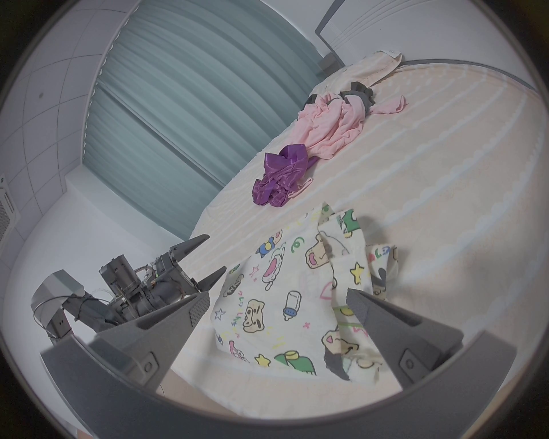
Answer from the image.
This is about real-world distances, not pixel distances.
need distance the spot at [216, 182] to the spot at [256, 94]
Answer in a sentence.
The segment joining the spot at [216, 182] and the spot at [256, 94] has a length of 1094 millimetres.
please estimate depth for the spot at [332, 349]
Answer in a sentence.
The spot at [332, 349] has a depth from the camera of 103 millimetres.
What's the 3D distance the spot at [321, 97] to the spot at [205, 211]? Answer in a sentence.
A string stretched from the spot at [321, 97] to the spot at [205, 211] would measure 1386 millimetres.
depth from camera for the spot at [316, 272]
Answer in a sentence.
Along the camera's viewing axis, the spot at [316, 272] is 153 millimetres out.
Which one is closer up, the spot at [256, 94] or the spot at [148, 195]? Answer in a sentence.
Of the spot at [256, 94] and the spot at [148, 195], nearest the camera position is the spot at [256, 94].
